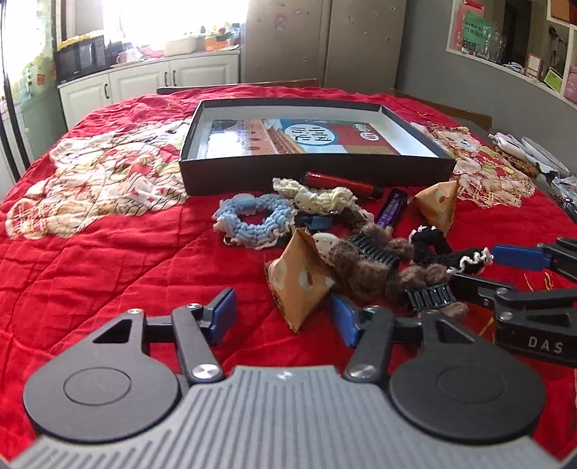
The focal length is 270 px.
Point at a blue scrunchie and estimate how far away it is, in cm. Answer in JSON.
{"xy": [257, 236], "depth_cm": 19.8}
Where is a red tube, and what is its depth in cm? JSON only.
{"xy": [313, 179], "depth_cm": 24.1}
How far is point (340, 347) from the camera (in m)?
0.147
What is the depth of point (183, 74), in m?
1.442
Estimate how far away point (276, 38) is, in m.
1.130
